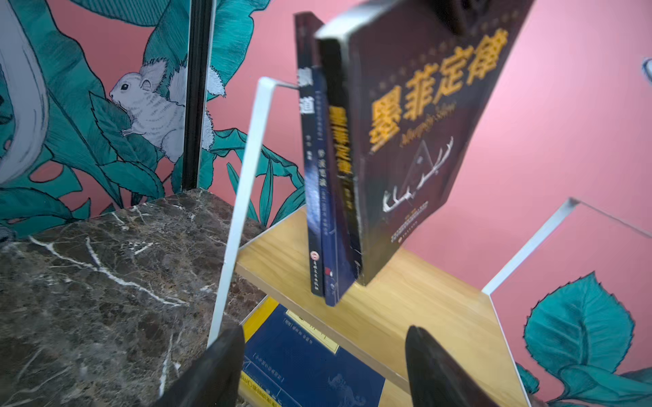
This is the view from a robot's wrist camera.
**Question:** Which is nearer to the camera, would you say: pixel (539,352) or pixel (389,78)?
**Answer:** pixel (389,78)

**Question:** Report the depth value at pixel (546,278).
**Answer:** ~434 mm

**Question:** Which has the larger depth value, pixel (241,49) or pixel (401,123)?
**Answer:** pixel (241,49)

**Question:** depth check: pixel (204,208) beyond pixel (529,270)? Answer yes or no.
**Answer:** yes

